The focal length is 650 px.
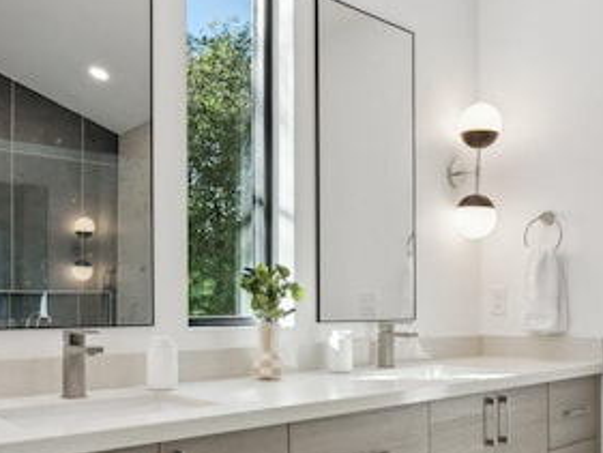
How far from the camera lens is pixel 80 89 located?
181 centimetres

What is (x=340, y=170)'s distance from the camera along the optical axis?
243 cm

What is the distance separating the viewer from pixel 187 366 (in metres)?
1.90

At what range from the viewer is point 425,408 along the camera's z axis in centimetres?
176

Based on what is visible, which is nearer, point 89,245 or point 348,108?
point 89,245

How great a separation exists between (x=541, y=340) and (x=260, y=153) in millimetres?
1371

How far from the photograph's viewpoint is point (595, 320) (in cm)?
251

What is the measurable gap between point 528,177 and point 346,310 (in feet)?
3.31

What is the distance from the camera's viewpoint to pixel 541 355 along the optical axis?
263 cm

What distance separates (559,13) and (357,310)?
147cm

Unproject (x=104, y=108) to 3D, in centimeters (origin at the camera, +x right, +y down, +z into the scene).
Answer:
(-54, -31, 184)

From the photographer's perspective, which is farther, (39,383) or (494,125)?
(494,125)

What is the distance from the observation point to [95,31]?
1.87m

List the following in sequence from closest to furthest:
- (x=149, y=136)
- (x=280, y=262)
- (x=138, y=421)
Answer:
(x=138, y=421), (x=149, y=136), (x=280, y=262)

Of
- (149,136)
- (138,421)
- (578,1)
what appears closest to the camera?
(138,421)

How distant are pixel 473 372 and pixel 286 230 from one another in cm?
80

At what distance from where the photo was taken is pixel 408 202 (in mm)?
2644

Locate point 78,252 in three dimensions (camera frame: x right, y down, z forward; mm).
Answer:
(-594, 74, 1740)

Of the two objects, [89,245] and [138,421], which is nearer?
[138,421]

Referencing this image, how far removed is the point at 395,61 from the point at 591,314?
125 centimetres

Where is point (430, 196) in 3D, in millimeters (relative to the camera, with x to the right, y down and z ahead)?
(532, -114, 2745)

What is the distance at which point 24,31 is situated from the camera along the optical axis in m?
1.74

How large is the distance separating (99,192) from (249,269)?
0.59 metres
